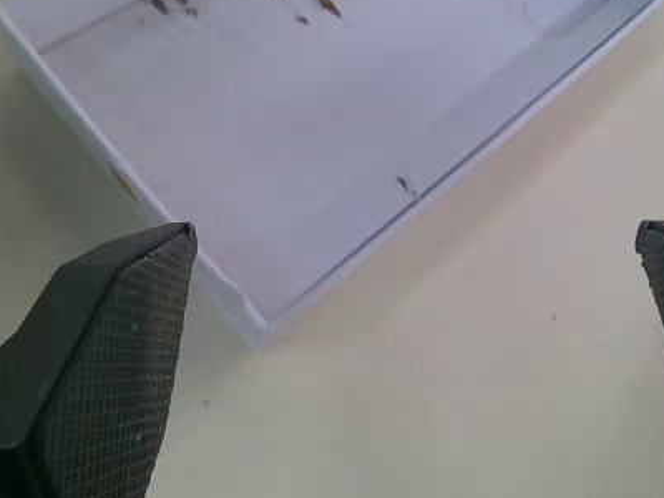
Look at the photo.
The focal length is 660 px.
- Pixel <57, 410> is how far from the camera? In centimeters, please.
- The depth is 6.2 centimeters.
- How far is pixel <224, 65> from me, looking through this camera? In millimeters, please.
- Approximately 205 millimeters.
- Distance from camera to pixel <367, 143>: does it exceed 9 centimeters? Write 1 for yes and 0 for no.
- 1
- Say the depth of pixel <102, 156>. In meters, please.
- About 0.179 meters.
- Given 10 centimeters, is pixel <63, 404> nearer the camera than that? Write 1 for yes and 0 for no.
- 1
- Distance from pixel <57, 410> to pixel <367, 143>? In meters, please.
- They're about 0.158 meters apart.
